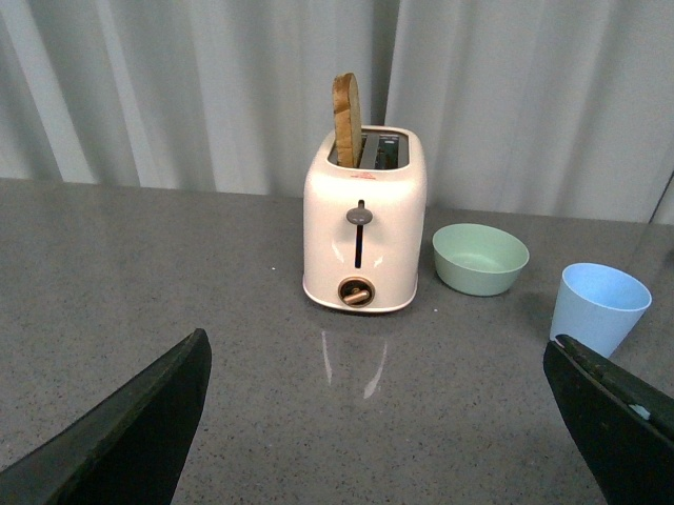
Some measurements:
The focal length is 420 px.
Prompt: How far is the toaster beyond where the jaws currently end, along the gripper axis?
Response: roughly 11.2 inches

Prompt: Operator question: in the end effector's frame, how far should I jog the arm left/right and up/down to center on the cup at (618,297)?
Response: 11.1 inches right, 7.0 inches down

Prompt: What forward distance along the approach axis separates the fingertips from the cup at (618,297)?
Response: roughly 10.7 inches

